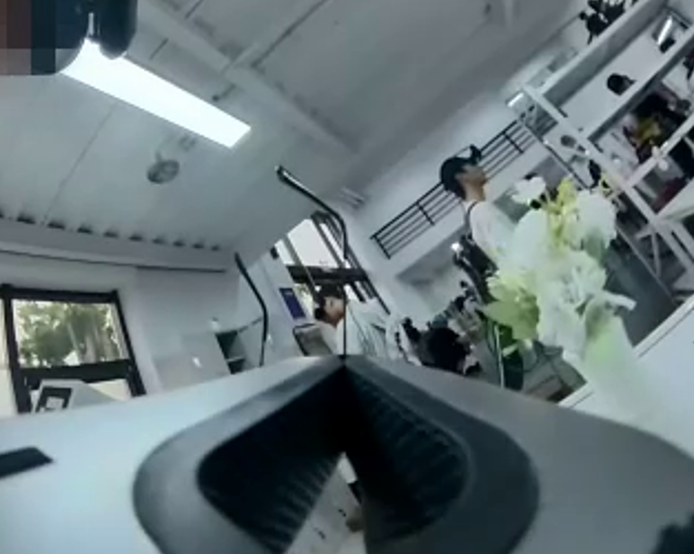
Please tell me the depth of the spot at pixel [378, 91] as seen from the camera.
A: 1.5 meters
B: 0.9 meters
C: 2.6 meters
C
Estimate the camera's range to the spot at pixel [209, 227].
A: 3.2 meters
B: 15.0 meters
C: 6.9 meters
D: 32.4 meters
A
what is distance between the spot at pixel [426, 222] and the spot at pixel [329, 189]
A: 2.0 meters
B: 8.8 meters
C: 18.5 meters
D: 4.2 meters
A
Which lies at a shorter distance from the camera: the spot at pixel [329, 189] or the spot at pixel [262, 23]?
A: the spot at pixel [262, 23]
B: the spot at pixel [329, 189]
A
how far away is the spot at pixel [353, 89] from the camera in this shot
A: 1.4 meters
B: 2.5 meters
B
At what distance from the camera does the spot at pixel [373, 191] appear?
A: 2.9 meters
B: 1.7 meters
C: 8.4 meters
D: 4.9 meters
D
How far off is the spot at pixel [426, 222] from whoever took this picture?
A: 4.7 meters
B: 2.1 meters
A
